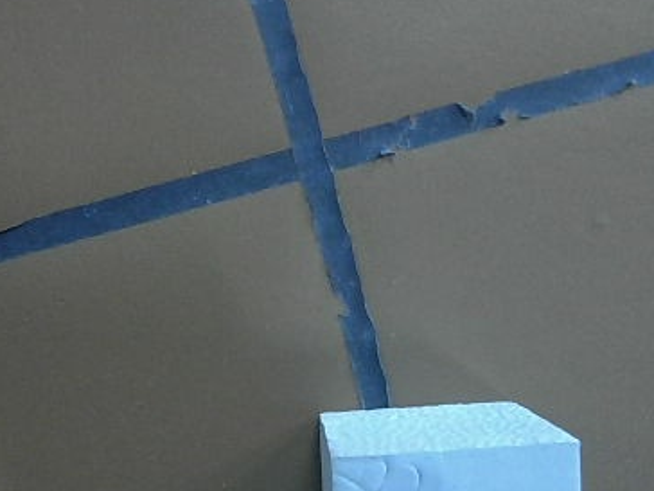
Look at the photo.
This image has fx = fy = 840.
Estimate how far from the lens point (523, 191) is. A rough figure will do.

Estimated at 26 cm.

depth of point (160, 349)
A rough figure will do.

Depth: 25 cm.

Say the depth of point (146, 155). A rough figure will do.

Looks like 25 cm.

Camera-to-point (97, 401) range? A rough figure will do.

I'd say 25 cm.

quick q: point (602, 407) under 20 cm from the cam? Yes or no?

no

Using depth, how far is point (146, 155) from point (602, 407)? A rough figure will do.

The distance is about 16 cm.

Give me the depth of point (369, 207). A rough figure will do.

Roughly 25 cm from the viewpoint.

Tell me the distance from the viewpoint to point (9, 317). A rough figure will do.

Maybe 25 cm.

